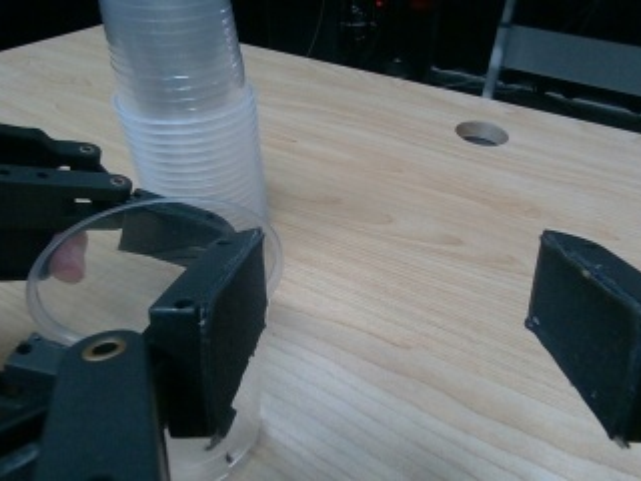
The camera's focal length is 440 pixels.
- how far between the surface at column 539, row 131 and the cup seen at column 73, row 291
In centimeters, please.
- 41.3 cm.
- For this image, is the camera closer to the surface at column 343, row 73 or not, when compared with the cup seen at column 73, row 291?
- No.
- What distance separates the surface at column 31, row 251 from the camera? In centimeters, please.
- 16.7 cm.
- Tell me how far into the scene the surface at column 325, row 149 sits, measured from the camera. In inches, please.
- 14.8 in.
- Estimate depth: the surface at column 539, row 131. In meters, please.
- 0.405 m.
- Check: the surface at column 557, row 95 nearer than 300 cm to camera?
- Yes.
